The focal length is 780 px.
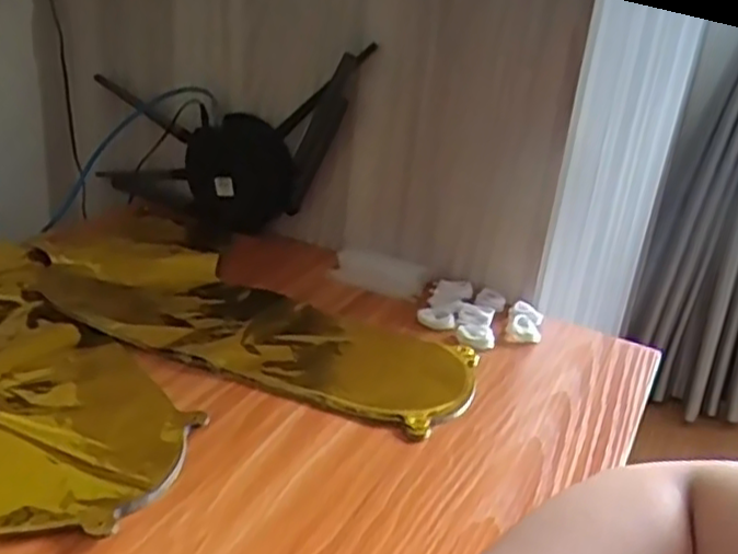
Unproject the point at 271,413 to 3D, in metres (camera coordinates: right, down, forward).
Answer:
(-0.067, 0.093, 0.531)

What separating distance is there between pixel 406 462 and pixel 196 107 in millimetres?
442

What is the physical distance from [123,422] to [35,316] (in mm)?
157

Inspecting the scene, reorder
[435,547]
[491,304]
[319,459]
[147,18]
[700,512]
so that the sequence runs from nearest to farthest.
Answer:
1. [700,512]
2. [435,547]
3. [319,459]
4. [491,304]
5. [147,18]

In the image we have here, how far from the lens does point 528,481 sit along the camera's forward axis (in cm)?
48.5

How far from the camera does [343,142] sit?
0.739 m

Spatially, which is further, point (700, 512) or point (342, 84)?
point (342, 84)

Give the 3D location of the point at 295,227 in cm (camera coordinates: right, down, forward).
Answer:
(-7.2, -4.9, 76.6)

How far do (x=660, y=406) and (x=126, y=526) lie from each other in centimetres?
161.1

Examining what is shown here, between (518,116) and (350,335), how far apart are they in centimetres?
23.8

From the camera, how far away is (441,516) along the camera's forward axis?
45.4 centimetres

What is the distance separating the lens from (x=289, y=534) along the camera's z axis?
0.426 m

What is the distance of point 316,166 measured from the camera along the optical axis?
751 millimetres

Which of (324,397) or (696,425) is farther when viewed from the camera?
(696,425)

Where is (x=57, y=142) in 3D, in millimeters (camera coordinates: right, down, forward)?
(-351, -151, 881)

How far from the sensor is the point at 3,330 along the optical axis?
574mm

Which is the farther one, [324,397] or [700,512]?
[324,397]

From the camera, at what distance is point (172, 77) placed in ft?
2.601

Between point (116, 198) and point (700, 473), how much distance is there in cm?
68.8

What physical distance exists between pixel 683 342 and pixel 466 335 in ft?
4.342

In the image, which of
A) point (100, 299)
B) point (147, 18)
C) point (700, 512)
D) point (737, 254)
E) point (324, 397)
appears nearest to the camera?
point (700, 512)

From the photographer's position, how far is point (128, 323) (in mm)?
586

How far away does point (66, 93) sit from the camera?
0.849 meters
